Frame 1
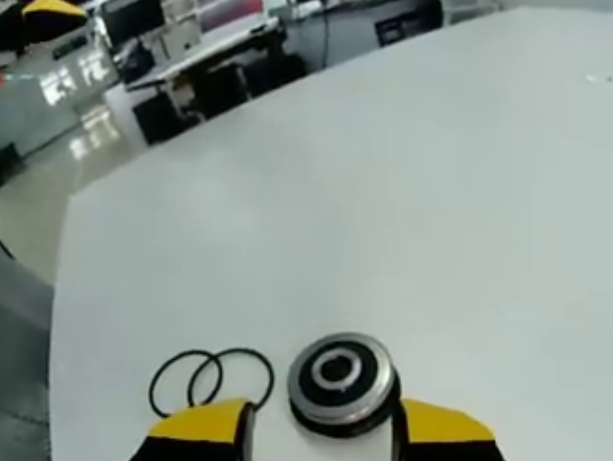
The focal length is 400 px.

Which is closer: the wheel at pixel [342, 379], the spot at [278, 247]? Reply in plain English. the wheel at pixel [342, 379]
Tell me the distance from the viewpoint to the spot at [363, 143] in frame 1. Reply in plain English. Its depth is about 14.5 inches.
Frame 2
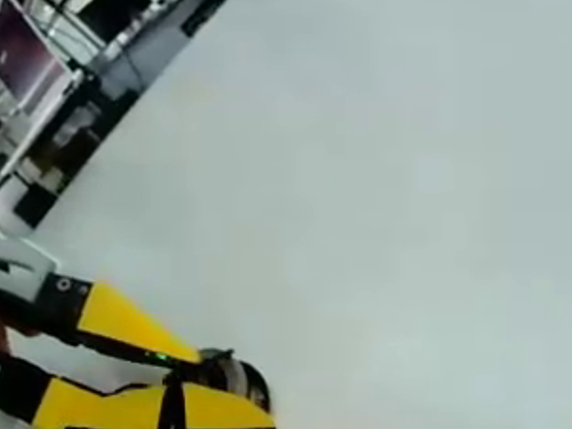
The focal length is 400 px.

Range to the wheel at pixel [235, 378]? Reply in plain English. Close to 5.0 inches.
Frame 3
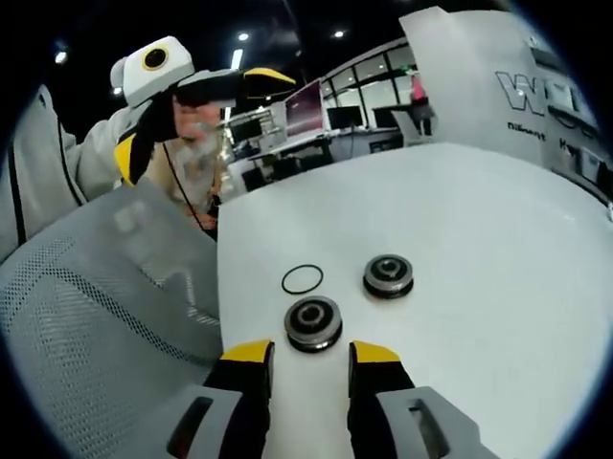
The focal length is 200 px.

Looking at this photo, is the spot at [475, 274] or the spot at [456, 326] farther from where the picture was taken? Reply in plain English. The more distant is the spot at [475, 274].
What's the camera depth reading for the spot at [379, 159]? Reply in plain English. 24.3 inches or so.
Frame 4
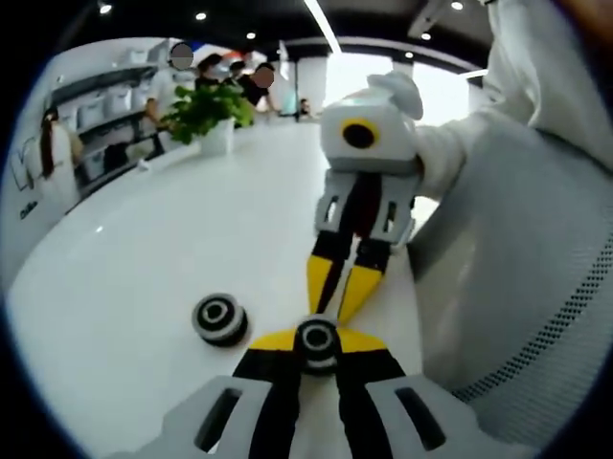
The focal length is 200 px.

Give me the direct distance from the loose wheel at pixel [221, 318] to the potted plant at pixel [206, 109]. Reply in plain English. Roughly 27.3 inches.
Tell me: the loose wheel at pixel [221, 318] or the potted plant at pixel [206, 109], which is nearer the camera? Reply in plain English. The closer one is the loose wheel.
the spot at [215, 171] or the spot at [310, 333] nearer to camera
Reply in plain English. The spot at [310, 333] sits closer.
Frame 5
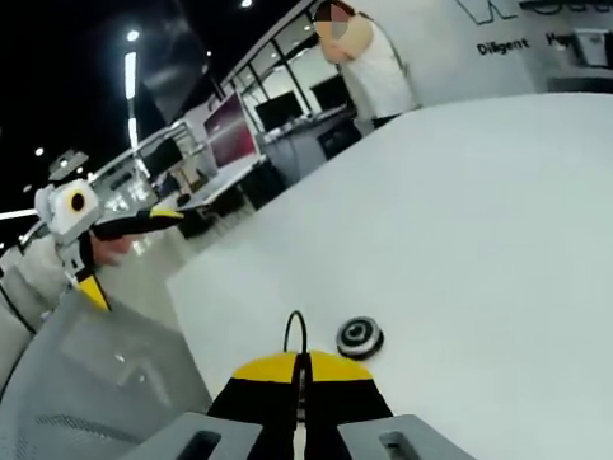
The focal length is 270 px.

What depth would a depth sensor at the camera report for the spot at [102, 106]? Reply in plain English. Maybe 103.2 inches.
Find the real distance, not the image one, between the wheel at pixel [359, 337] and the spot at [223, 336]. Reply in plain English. About 8.0 inches.
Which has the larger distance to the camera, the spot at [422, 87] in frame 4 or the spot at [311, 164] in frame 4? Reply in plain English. The more distant is the spot at [422, 87] in frame 4.
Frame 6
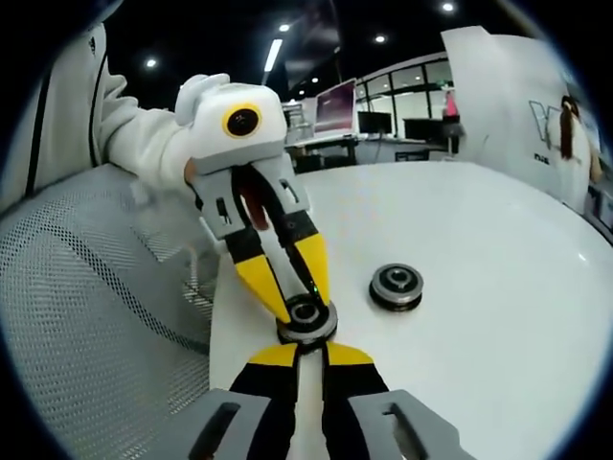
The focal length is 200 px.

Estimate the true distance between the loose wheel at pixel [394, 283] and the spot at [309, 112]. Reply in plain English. approx 200.4 inches
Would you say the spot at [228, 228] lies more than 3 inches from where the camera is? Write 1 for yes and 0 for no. 1
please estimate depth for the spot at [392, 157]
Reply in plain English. It's 71.8 inches away.
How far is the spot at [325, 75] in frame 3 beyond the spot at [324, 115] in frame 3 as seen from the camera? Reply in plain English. by 96.7 inches
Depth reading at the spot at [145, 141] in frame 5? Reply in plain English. 159.8 inches, roughly.
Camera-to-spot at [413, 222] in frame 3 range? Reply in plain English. About 9.6 inches from the camera.
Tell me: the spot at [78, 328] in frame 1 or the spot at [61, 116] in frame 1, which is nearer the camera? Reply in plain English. It looks like the spot at [78, 328] in frame 1 is nearer.
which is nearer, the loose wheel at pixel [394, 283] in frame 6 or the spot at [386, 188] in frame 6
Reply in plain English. The closer one is the loose wheel at pixel [394, 283] in frame 6.
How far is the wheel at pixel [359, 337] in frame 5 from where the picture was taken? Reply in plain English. 8.9 inches.
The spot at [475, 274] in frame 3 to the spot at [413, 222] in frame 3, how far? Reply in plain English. About 4.6 inches, straight-line.
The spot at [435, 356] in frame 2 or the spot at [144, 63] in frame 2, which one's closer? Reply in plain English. The spot at [435, 356] in frame 2 is in front.
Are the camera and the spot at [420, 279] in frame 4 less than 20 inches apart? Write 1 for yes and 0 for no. 1
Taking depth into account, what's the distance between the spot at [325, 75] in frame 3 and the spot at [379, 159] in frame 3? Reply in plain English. I'd say 158.1 inches.
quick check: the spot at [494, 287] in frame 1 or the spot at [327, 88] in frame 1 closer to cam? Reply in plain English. The spot at [494, 287] in frame 1 is in front.
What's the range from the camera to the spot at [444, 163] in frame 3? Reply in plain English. Its depth is about 18.7 inches.
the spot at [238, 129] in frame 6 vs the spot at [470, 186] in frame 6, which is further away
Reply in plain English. That's the spot at [470, 186] in frame 6.
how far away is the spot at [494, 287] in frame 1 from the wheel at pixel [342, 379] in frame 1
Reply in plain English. Roughly 3.6 inches in a straight line.
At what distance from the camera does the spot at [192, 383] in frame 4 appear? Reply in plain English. That's 3.8 inches.
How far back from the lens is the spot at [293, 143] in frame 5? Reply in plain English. About 87.2 inches.
